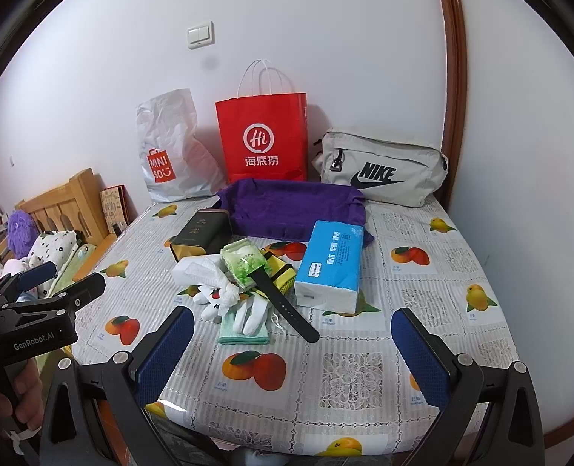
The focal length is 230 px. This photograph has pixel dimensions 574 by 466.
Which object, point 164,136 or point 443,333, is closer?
point 443,333

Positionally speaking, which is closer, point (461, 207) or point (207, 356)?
point (207, 356)

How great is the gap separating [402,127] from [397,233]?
0.41 m

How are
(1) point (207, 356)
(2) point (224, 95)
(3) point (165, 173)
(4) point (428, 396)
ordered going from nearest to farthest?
(4) point (428, 396), (1) point (207, 356), (3) point (165, 173), (2) point (224, 95)

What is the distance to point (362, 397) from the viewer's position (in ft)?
0.70

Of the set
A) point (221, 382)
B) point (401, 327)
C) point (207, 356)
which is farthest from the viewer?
point (207, 356)

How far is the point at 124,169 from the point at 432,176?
112.4 cm

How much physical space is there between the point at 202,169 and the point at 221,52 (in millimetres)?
396

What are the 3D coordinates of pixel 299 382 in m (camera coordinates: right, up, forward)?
(0.014, -0.181, 0.241)

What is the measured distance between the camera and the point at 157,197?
65.8cm

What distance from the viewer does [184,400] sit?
216 mm

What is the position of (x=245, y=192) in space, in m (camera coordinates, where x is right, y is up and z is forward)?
(-0.117, 0.115, 0.636)

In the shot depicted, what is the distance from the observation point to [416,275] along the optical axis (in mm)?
367

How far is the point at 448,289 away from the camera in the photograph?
0.33 metres

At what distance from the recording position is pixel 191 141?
562mm

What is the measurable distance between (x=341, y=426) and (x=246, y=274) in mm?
248

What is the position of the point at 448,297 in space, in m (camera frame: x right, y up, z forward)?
(0.278, -0.109, 0.319)

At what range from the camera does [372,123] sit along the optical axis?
0.64 m

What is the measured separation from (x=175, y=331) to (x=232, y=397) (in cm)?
21.3

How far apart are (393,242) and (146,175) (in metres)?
0.70

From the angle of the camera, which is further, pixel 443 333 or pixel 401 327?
pixel 443 333

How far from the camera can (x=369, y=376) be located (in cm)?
23.5

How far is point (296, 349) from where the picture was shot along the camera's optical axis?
280 mm
